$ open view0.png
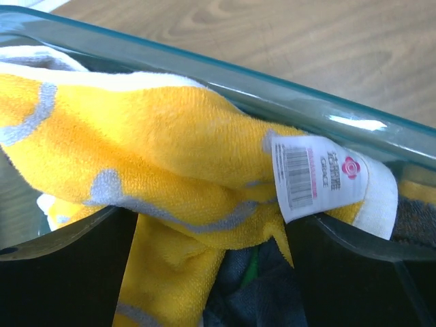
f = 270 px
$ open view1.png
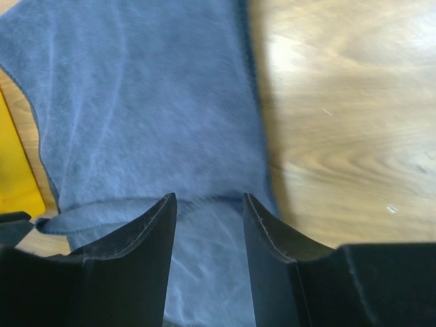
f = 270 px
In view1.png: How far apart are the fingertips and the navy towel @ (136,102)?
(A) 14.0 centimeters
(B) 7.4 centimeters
A
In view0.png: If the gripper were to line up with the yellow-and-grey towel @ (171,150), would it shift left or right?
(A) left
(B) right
A
